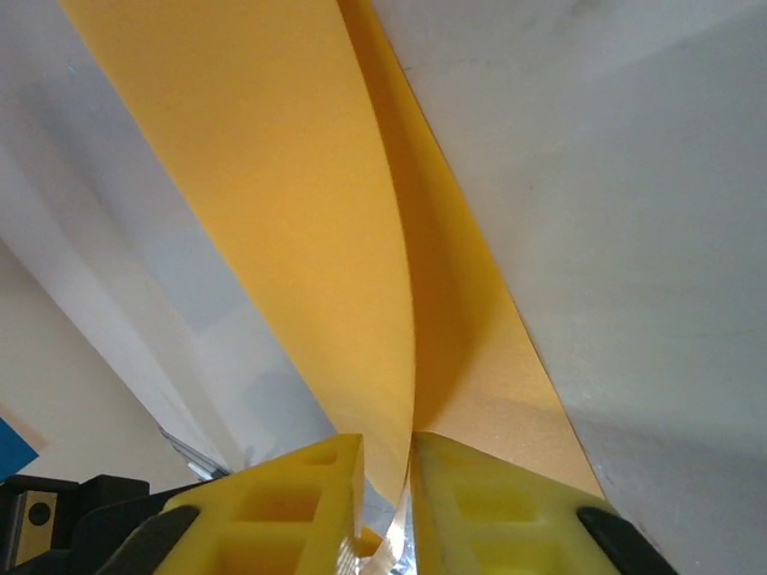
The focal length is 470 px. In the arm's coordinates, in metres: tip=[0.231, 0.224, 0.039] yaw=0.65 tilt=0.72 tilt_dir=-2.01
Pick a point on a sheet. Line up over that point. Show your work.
Sheet: at (300, 216)
Going straight down, the gripper lands at: (458, 370)
Gap right in the picture: about -0.047 m
Gap up in the picture: about 0.024 m
Picture right, in the arm's axes = (cos(yaw), sin(yaw)) = (cos(0.65), sin(0.65)) = (0.796, 0.605)
Picture up, in the arm's axes = (-sin(yaw), cos(yaw)) = (-0.605, 0.796)
Move = gap right * picture right + gap up * picture up = -0.047 * (0.796, 0.605) + 0.024 * (-0.605, 0.796) = (-0.052, -0.009) m
Target = tip + move = (0.231, 0.224) + (-0.052, -0.009) = (0.179, 0.215) m
Length of the move = sqrt((-0.052)^2 + (-0.009)^2) = 0.053 m
Lined up to begin with (within 0.02 m)? 0.053 >= 0.02, so no
